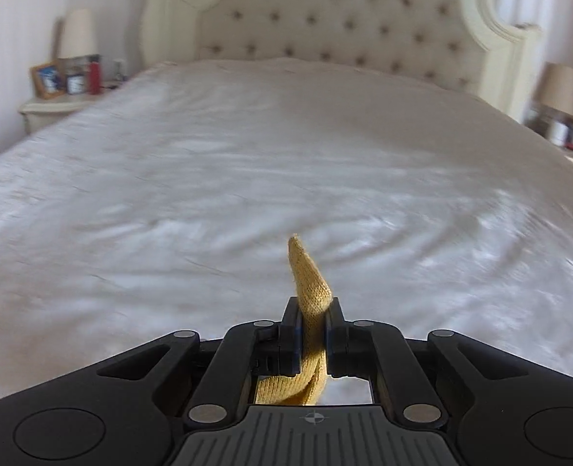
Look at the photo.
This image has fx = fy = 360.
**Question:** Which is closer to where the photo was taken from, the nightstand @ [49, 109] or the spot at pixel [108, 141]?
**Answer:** The spot at pixel [108, 141], I think.

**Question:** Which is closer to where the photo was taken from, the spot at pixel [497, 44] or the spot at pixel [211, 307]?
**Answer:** The spot at pixel [211, 307], I think.

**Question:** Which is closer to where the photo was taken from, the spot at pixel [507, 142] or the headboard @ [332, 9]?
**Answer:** The spot at pixel [507, 142], I think.

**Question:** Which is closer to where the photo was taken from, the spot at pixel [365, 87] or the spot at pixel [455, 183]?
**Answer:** The spot at pixel [455, 183], I think.

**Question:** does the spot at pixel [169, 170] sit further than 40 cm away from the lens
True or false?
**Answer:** True.

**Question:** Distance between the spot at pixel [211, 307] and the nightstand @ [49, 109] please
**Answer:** It comes to 141 cm.

